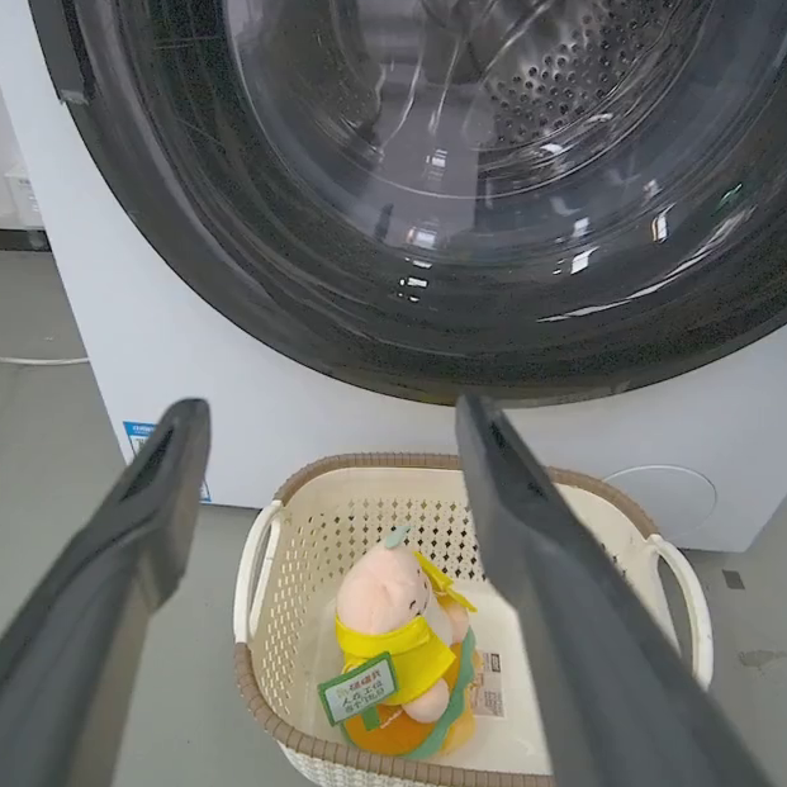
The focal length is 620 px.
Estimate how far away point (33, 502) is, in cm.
69.7
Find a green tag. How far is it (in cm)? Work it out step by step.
Position in the image: (352, 693)
Edge pixels: (327, 715), (396, 682)
Span in pixels = √((396 − 327)² + (715 − 682)²) = 76 px
True span ≈ 4.9 cm
Depth = focal length × true span ÷ span in pixels = 620 × 4.9 ÷ 76 = 40.0 cm
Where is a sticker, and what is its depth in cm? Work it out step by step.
Position in the image: (493, 709)
Edge pixels: (486, 652), (486, 715)
Span in pixels = 715 − 652 = 63 px
True span ≈ 5.0 cm
Depth = focal length × true span ÷ span in pixels = 620 × 5.0 ÷ 63 = 49.2 cm
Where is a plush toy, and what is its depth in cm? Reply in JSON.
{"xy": [403, 611], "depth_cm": 42.2}
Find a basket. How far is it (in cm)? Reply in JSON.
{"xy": [364, 493], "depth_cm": 53.5}
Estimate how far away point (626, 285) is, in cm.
37.1
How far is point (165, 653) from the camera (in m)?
0.56
